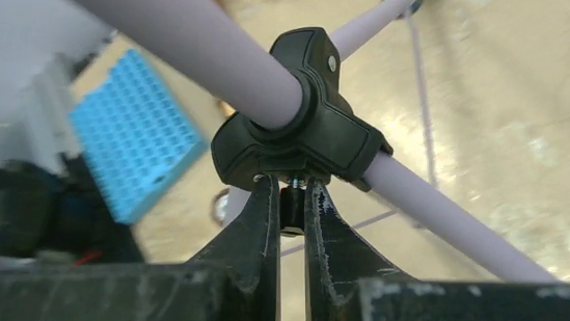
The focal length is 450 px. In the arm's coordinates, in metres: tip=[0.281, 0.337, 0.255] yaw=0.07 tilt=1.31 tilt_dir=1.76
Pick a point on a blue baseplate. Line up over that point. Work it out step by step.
Blue baseplate: at (138, 135)
Spot straight below the gripper: (292, 213)
Offset right in the image ~ -0.295 m
Offset up in the image ~ 0.189 m
Image right, in the arm's axes = (cos(yaw), sin(yaw)) = (cos(0.07), sin(0.07)) = (0.998, 0.070)
Image up, in the arm's axes = (-sin(yaw), cos(yaw)) = (-0.070, 0.998)
Move = offset right * image right + offset up * image up = -0.295 * (0.998, 0.070) + 0.189 * (-0.070, 0.998) = (-0.308, 0.168) m
Target = tip + move = (0.281, 0.337) + (-0.308, 0.168) = (-0.027, 0.505) m
Distance to move = sqrt((-0.308)**2 + 0.168**2) = 0.351 m
Lined up before the move (within 0.02 m)? 0.351 >= 0.02, so no
